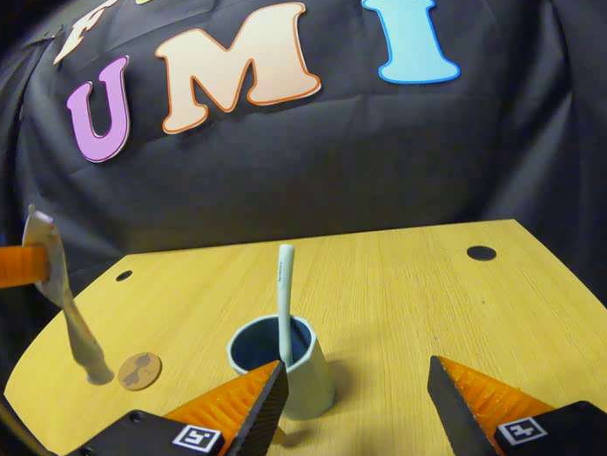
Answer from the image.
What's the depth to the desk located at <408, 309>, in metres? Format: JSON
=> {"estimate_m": 0.33}
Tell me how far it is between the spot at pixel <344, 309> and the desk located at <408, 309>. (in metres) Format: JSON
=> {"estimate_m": 0.09}
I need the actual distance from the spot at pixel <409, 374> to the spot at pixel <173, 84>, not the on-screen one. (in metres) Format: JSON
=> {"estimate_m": 0.76}
